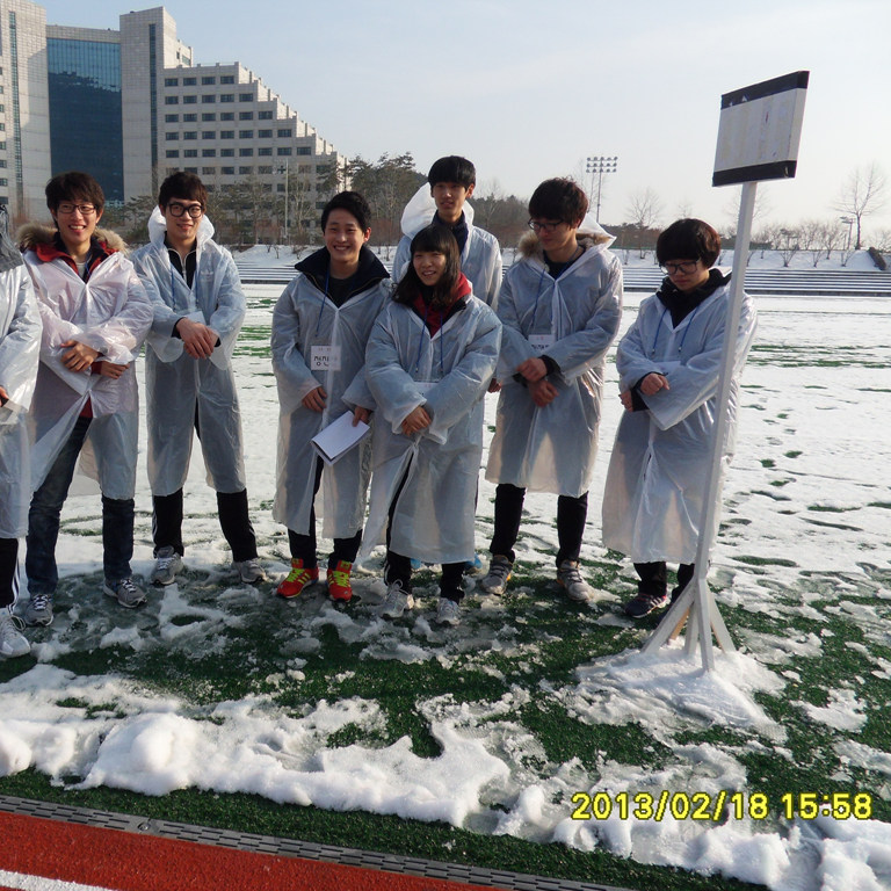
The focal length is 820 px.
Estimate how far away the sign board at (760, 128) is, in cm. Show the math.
Opposite edges: (763, 81), (763, 182)
Actual size: about 32.6 cm
Size in pixels = 182 - 81 = 101 px
Distance = focal length * actual size / size in pixels = 820 * 32.6 / 101 = 264.7 cm
